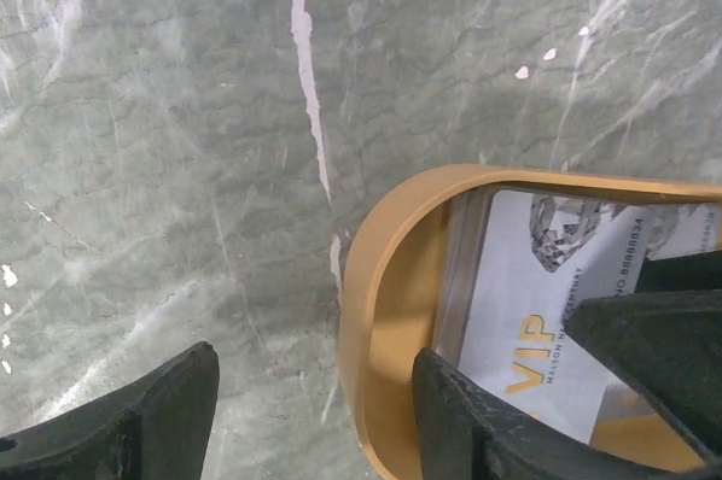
Compute the distance along the gripper's forward axis from the finger tips to the orange oval dish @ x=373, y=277. Answer: About 0.6 centimetres.
Tell me the sideways offset of the orange oval dish relative to the end effector. Answer: Right by 1.6 centimetres.
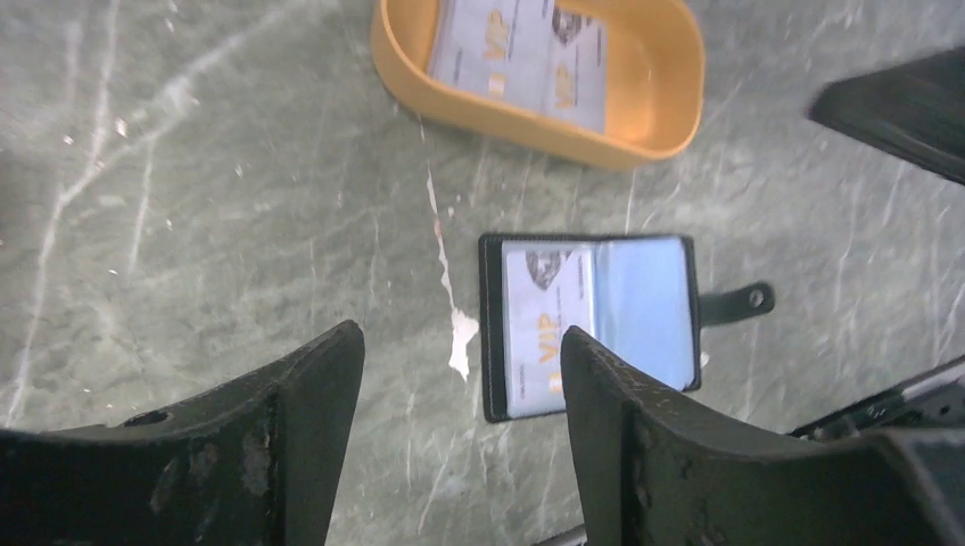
Compute the distance along the gripper's forward axis from the finger tips to the silvery credit card @ x=547, y=267. Answer: About 10.1 centimetres.
Tell me the sideways offset of the silvery credit card @ x=547, y=267 relative to the end effector. Answer: Right by 4.3 centimetres.
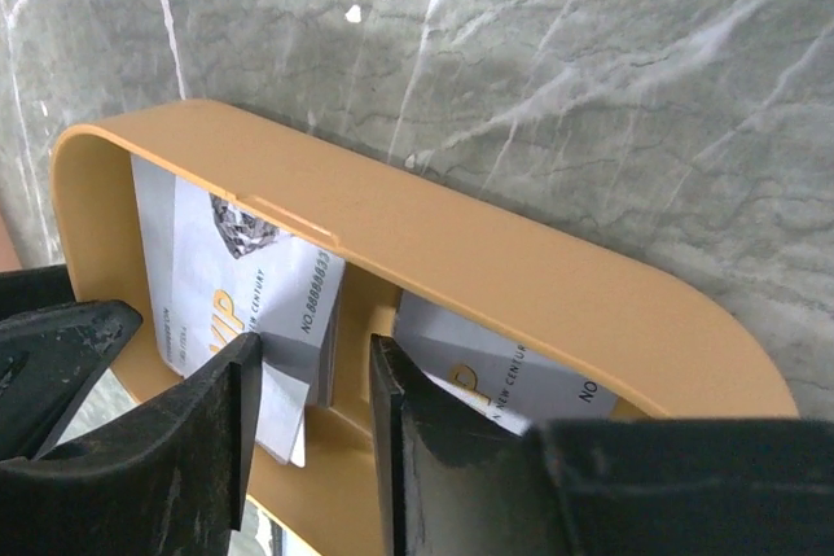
Tell me the sideways offset of the card holder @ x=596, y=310 relative to the end effector. Answer: Right by 4.8 centimetres.
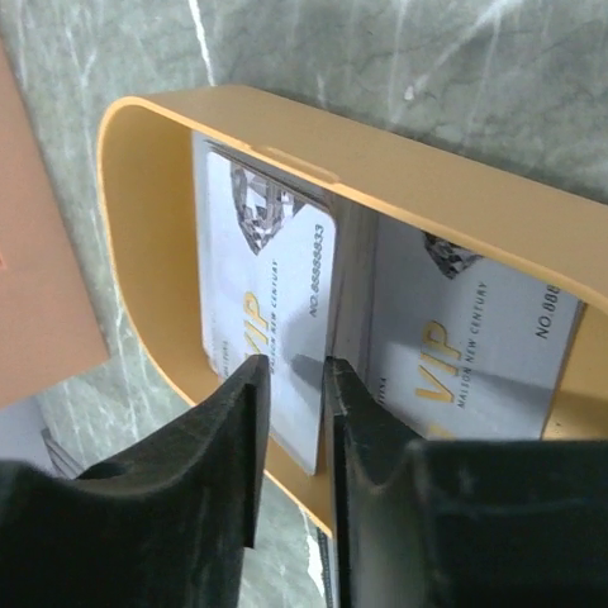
Tell me the sideways offset of the pocketed credit card @ x=471, y=319 relative to the end effector. Answer: Right by 4.4 centimetres.
